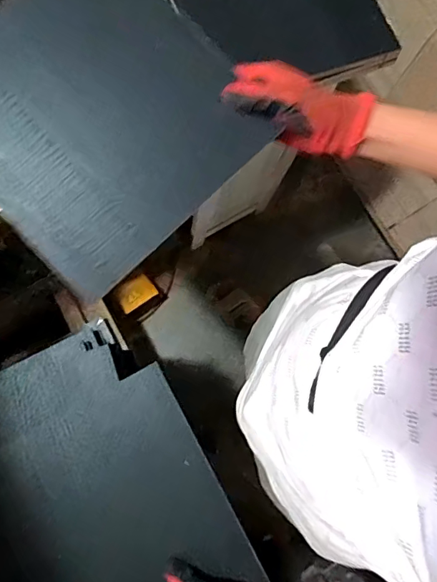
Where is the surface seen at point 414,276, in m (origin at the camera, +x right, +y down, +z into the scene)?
(0.124, -0.011, 0.306)

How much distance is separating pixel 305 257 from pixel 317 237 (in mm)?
75

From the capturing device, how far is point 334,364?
0.369m

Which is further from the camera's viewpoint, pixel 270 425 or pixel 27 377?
pixel 27 377

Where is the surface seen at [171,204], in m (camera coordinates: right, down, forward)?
(-0.048, -0.088, 0.463)

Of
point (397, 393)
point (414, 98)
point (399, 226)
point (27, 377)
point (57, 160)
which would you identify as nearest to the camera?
point (397, 393)

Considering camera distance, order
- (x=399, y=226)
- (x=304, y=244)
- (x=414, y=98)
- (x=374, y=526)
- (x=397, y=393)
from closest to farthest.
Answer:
(x=397, y=393)
(x=374, y=526)
(x=414, y=98)
(x=399, y=226)
(x=304, y=244)

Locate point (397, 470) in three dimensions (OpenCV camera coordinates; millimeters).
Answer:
(110, 109, 307)

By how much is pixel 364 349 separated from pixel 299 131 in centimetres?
23.8

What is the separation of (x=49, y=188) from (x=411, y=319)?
0.343m

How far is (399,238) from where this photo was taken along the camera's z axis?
4.547 ft

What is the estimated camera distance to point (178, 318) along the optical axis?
55.30 inches

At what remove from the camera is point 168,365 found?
137.8 cm

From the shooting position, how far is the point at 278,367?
1.537 feet

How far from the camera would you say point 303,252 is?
60.57 inches

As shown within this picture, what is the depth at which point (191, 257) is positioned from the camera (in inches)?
58.94

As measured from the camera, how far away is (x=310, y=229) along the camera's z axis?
150.0cm

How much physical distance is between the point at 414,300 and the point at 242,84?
0.276 meters

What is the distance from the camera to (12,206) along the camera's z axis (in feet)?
1.448

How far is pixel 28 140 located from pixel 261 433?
1.234 ft

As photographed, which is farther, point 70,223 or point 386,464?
point 70,223

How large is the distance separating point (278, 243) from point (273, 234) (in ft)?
0.122

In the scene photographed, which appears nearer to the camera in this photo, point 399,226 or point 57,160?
point 57,160
